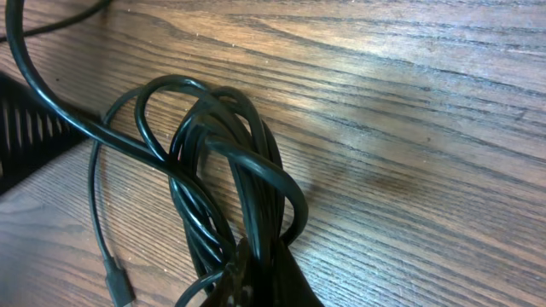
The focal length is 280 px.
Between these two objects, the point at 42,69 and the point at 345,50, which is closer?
the point at 345,50

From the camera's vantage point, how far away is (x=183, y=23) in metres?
0.155

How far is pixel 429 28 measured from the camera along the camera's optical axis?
0.363 ft

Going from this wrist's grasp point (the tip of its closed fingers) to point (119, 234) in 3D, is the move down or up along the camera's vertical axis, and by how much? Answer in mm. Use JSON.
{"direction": "down", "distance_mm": 24}

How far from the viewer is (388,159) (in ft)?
0.401

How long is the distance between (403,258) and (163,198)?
0.140 m

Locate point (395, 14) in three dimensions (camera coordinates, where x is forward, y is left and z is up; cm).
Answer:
(11.5, -5.2, 5.7)

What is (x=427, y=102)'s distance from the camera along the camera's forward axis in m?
0.114

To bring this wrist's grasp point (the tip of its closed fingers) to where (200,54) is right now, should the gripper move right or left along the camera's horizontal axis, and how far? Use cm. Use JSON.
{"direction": "left", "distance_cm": 3.9}

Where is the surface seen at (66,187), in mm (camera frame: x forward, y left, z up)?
(213, 158, -27)

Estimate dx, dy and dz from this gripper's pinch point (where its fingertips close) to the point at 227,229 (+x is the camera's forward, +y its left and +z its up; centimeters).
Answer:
(5.0, 2.2, -0.6)

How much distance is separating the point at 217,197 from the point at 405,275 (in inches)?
4.06

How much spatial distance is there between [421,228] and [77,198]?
0.232 m

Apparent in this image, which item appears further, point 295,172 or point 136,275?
point 136,275

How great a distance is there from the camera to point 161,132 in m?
0.170

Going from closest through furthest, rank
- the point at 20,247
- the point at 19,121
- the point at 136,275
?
1. the point at 19,121
2. the point at 136,275
3. the point at 20,247

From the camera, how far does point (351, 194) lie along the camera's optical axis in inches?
5.12

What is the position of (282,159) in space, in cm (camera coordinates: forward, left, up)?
(14.2, -0.6, -0.4)

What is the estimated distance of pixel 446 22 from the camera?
108mm

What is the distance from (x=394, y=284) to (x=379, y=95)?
0.087m

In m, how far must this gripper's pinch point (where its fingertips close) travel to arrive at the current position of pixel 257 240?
0.016

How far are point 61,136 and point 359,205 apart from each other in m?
0.168

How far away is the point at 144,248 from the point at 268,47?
0.154 meters

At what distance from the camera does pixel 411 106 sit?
116 millimetres

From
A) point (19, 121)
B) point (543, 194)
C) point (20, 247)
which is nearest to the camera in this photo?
point (543, 194)

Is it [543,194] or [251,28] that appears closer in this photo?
[543,194]

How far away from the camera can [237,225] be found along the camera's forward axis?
156 millimetres
